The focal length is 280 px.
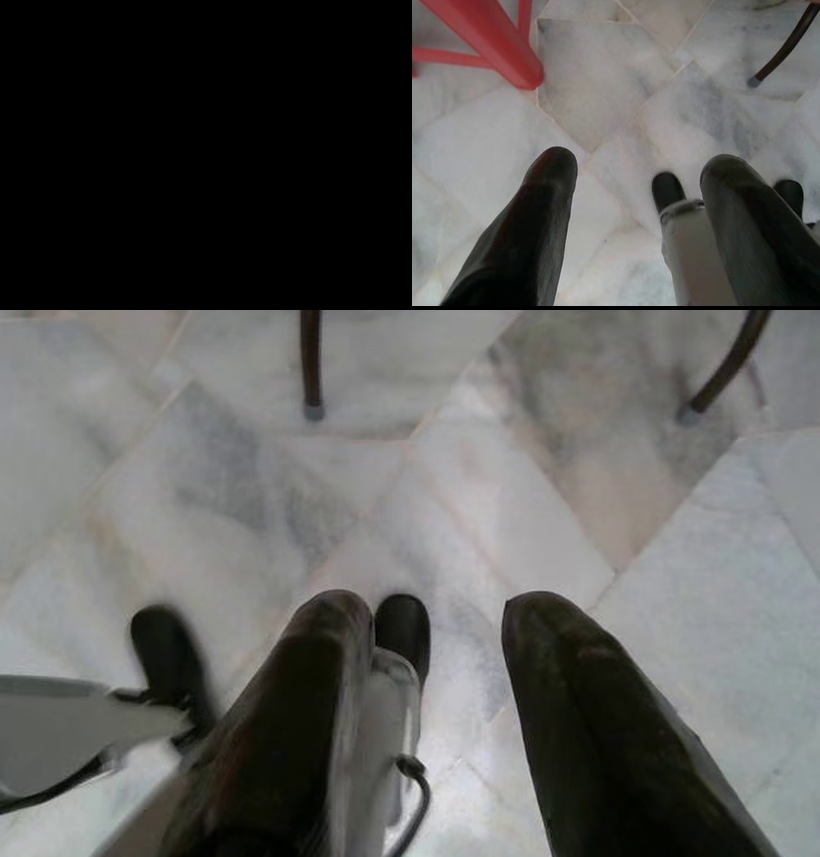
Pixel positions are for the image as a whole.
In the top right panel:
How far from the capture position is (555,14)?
2.168 ft

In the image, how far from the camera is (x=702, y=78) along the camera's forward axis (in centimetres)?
65.7

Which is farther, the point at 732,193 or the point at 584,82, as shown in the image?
the point at 584,82

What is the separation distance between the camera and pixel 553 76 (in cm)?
65.3

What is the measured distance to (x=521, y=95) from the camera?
649 millimetres

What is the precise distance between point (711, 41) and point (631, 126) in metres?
0.283

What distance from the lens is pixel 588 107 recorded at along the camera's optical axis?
65.1cm

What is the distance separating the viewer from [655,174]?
0.646 meters

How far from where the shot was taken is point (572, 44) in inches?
25.90

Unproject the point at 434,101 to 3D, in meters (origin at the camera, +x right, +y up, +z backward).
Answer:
(-0.426, 0.120, -0.647)

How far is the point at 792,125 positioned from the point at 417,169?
895mm

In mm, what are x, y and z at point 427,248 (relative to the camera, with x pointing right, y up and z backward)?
(-437, -220, -636)

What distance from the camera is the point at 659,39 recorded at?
0.661 meters

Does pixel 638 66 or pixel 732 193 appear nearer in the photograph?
pixel 732 193

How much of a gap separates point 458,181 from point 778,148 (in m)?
0.763

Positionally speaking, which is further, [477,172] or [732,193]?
[477,172]

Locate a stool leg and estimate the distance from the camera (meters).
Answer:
(502,48), 0.475 meters

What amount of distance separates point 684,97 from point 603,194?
0.987 ft
